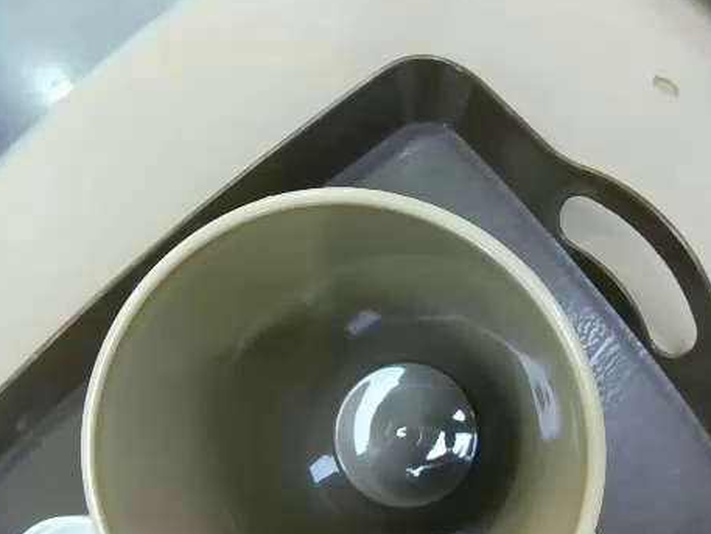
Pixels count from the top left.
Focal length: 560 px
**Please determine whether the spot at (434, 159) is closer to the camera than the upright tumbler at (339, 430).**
no

